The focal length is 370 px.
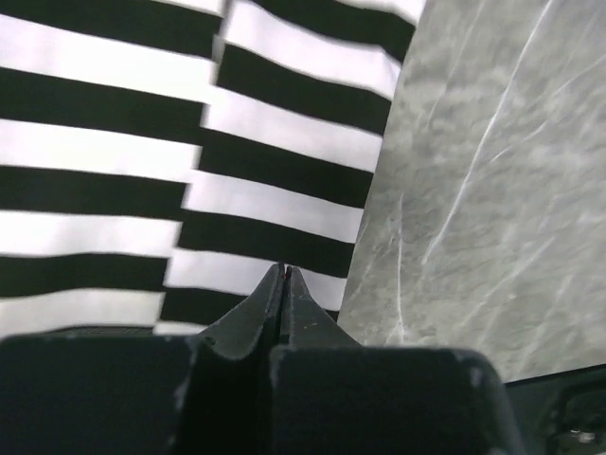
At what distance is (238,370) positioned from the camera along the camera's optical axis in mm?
43

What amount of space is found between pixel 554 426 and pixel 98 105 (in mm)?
402

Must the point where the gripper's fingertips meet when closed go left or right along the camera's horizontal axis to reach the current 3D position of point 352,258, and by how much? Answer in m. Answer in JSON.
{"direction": "right", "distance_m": 0.036}

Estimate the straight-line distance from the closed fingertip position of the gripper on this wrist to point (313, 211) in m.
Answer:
0.064

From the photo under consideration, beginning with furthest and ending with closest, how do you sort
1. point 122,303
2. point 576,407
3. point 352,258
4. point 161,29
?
1. point 576,407
2. point 352,258
3. point 122,303
4. point 161,29

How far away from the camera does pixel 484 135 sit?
0.225 metres

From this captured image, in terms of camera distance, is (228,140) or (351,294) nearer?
(228,140)

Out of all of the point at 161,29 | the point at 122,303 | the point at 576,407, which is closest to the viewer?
the point at 161,29

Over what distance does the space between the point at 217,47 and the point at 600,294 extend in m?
0.331

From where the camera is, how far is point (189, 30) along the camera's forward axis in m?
0.167

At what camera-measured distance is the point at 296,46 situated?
0.182 meters

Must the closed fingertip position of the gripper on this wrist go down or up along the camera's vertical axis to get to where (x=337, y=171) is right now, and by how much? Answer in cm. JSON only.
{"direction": "up", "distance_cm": 5.0}

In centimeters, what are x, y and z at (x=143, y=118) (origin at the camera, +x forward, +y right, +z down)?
(17.1, -7.3, -5.1)

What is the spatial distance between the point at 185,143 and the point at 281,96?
0.053 metres

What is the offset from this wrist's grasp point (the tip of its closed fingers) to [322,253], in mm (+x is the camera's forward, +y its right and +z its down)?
(64, 18, -4)

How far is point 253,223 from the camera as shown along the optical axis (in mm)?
198

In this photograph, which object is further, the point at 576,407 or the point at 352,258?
the point at 576,407

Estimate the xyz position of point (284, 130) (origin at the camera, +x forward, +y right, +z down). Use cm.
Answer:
(19.0, -0.9, -5.1)

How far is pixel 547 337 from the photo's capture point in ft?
0.940

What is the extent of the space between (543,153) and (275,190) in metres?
0.181

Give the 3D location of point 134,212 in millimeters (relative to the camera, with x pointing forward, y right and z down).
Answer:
(180, -81, -8)

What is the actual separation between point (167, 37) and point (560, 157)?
0.821 ft

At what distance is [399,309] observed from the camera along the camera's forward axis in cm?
23.9

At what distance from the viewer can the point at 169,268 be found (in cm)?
19.1

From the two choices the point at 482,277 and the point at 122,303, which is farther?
the point at 482,277

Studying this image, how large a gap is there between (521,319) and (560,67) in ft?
0.570

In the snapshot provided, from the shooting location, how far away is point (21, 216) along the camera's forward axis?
6.55 inches
